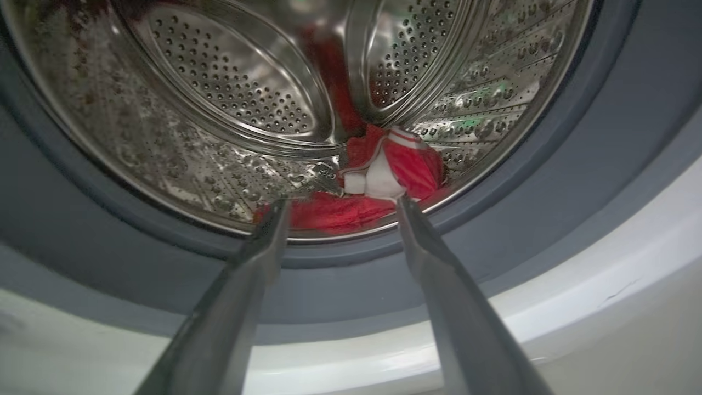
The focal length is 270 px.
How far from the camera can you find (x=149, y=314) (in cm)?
15.1

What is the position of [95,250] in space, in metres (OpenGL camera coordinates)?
(-0.138, -0.034, -0.143)

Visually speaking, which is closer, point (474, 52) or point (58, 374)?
point (58, 374)

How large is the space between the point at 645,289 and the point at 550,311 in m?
0.066

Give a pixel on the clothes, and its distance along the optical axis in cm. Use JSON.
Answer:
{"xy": [408, 164], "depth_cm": 31.2}

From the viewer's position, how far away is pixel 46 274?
117 millimetres

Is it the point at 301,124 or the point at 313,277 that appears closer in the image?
the point at 313,277

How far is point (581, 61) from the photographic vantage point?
143 millimetres

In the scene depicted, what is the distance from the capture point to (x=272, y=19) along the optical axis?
394mm

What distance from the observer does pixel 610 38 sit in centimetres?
12.5

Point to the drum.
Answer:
(230, 94)

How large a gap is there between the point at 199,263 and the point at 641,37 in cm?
28.0

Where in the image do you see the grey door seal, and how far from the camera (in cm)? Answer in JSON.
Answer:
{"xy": [548, 230], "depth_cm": 16.1}

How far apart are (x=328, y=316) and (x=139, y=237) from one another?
13.8cm

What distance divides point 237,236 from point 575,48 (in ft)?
0.880

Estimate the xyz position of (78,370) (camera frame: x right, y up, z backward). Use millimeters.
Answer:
(-194, -130, -181)

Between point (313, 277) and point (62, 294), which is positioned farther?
point (313, 277)

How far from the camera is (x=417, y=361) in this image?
253 mm

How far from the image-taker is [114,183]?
17.6cm

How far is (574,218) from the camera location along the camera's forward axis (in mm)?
150
